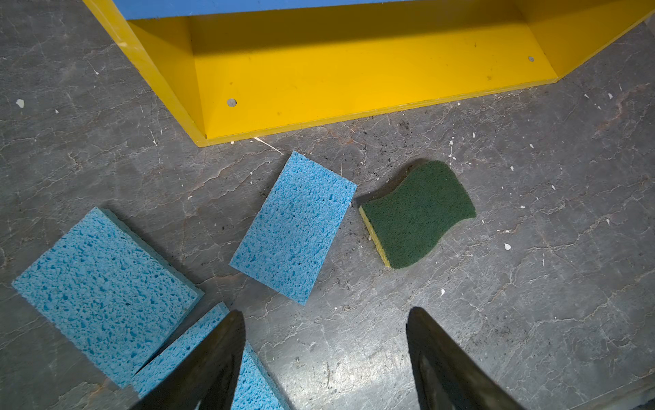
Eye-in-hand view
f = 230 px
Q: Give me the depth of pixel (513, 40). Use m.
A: 0.343 meters
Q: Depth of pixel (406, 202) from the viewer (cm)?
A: 23.4 centimeters
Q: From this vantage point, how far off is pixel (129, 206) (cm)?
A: 21.9 centimeters
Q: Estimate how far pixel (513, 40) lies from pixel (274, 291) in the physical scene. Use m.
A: 0.466 meters
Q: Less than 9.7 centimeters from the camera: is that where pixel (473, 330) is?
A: No
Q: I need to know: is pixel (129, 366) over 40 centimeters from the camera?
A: No
